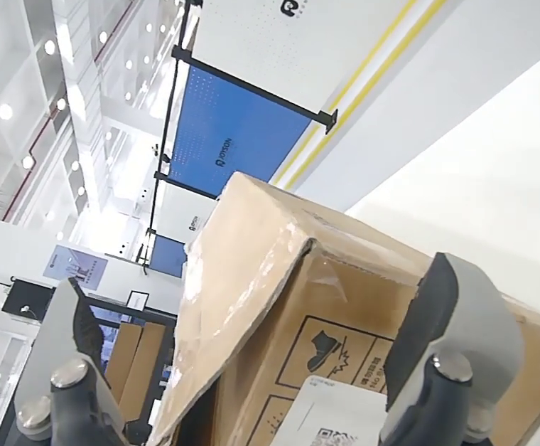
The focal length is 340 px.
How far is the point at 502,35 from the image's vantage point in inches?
46.48

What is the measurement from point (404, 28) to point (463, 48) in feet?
2.091

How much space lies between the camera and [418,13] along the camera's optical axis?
179.4cm

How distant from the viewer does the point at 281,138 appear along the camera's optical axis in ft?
8.908

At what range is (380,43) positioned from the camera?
2069 mm

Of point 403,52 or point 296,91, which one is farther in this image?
point 296,91

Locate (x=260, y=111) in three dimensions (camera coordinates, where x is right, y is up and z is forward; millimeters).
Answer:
(-77, 755, 2520)

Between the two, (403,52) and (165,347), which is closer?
(165,347)

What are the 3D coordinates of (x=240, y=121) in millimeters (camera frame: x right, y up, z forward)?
(-229, 710, 2617)

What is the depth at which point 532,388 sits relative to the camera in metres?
0.168

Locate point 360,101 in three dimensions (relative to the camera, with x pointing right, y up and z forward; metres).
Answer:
(0.551, 0.710, 2.145)

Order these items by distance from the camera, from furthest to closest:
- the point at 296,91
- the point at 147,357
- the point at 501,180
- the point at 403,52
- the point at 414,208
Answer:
the point at 296,91 → the point at 403,52 → the point at 147,357 → the point at 414,208 → the point at 501,180

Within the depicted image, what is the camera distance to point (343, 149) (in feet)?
7.202

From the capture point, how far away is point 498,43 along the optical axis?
1.191 meters

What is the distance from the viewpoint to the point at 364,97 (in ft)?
6.912

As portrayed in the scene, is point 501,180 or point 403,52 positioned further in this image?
point 403,52

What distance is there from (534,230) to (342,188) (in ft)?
6.048

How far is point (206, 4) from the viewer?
6.479ft

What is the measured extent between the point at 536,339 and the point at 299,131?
2561 mm

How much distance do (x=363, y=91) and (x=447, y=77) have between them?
30.52 inches

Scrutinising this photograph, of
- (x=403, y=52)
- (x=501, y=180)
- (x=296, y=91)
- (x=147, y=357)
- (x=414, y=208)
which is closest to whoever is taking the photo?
(x=501, y=180)

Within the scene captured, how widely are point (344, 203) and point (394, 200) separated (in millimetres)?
1594

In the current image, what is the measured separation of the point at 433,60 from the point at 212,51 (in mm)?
1320
